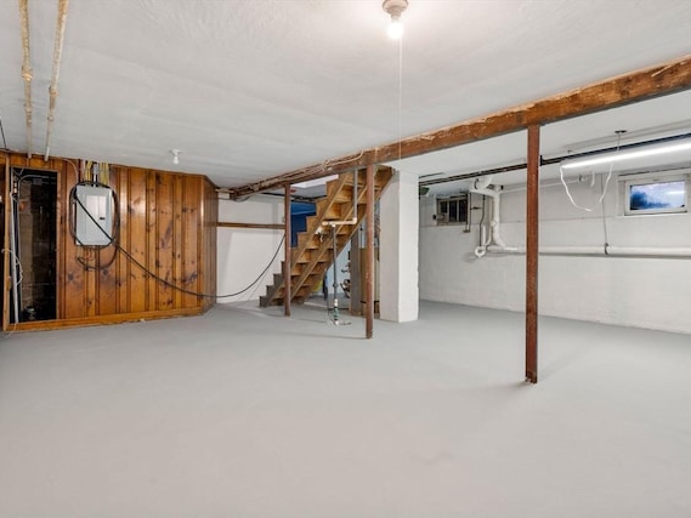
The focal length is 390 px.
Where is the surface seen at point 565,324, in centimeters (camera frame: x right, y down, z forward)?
(286, 85, 501)

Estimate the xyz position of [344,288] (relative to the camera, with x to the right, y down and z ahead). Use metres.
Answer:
(-0.02, 0.52, 6.90)

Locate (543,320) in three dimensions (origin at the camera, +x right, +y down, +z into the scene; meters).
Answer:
(2.72, 0.85, 5.29)

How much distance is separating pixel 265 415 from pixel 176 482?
0.67 meters

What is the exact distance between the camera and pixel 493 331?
4555 millimetres

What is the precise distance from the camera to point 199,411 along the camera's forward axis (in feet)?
7.54

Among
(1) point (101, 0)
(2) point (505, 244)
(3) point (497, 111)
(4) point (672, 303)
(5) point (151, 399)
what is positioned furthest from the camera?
(2) point (505, 244)

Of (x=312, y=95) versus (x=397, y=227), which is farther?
(x=397, y=227)

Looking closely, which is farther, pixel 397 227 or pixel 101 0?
pixel 397 227

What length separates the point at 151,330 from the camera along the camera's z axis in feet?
15.1

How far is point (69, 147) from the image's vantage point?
4261mm

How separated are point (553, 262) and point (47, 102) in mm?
6102

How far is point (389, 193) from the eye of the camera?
519 centimetres

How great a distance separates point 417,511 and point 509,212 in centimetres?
576

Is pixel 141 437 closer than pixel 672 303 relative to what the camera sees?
Yes

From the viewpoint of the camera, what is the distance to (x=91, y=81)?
257 centimetres

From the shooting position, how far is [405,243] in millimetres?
5116

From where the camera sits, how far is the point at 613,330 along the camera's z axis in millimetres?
4623

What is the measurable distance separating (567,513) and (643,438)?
0.89 meters

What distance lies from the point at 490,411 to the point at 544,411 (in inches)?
12.8

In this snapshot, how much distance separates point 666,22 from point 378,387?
2.56m

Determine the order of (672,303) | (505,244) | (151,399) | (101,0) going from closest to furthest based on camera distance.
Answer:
(101,0)
(151,399)
(672,303)
(505,244)

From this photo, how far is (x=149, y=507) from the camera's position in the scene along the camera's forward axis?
145 cm
